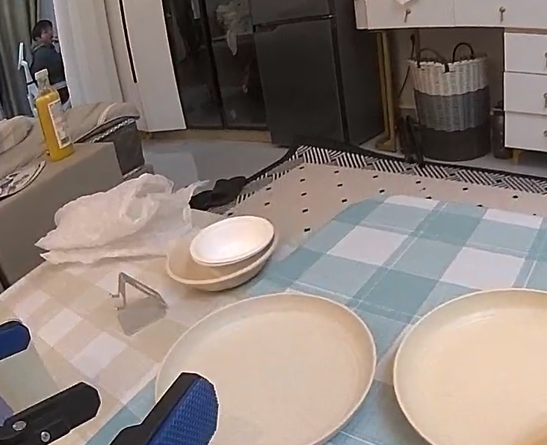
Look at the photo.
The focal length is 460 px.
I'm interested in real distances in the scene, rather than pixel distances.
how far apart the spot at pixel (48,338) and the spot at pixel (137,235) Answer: 30.7 centimetres
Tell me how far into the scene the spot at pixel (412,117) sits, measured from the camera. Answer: 249.1 centimetres
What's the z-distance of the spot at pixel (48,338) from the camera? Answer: 79.3 centimetres
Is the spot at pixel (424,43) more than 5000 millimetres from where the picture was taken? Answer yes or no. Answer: no
